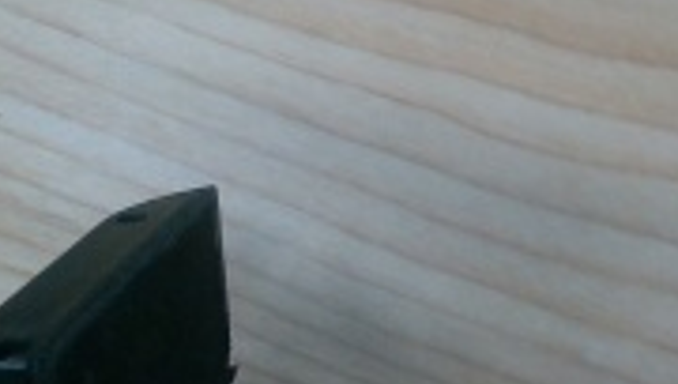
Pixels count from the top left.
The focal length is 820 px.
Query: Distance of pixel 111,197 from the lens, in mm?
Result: approx. 127 millimeters
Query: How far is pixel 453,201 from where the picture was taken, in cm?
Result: approx. 12.1 centimeters
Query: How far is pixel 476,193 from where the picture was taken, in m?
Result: approx. 0.121 meters
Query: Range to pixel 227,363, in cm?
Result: approx. 10.9 centimeters
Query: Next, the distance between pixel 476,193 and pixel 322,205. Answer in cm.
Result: approx. 2.3 centimeters
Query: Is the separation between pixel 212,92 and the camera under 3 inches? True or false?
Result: false
